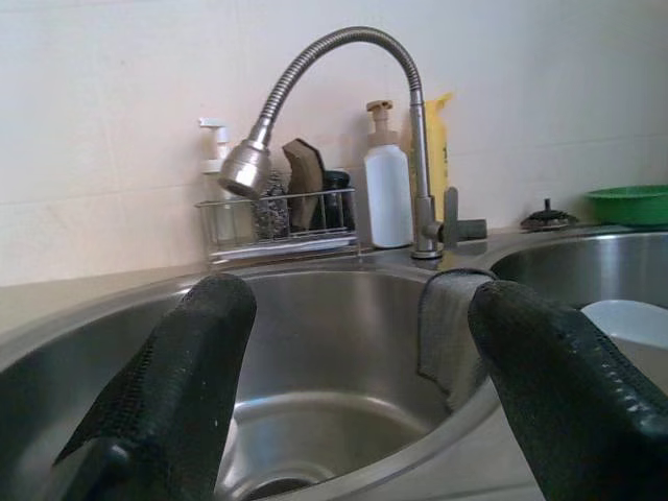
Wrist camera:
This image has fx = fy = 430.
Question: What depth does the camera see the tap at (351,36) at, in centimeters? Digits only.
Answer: 41

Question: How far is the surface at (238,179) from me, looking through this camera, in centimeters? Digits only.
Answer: 33

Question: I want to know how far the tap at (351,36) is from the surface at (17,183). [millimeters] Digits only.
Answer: 458

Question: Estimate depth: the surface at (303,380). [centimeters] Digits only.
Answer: 50

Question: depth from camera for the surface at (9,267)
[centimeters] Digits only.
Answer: 55

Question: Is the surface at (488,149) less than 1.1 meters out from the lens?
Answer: yes

